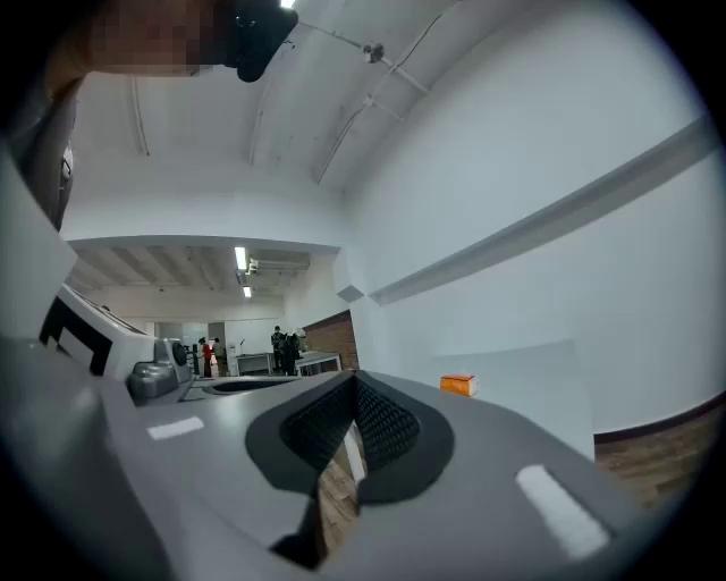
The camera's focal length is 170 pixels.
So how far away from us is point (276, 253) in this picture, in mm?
2357
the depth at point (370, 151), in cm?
98.3
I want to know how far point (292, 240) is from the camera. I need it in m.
1.097
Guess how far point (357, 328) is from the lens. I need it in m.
1.238
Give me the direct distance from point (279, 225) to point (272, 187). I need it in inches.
13.0
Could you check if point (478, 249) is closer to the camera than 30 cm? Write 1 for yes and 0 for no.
0
